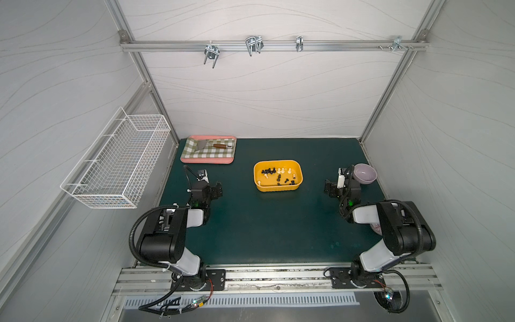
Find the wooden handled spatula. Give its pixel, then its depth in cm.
(201, 144), 120.4 cm
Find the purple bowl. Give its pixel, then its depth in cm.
(363, 173), 104.9 cm
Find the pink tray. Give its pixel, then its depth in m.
(222, 160), 1.128 m
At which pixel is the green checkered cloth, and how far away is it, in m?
(189, 150), 1.170 m
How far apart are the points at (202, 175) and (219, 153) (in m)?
0.34
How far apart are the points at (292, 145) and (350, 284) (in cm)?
74.3
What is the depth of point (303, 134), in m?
1.25
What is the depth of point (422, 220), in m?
0.49
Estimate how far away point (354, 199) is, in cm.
75.3
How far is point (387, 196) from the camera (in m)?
1.05
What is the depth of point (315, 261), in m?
0.81
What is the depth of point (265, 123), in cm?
116.9
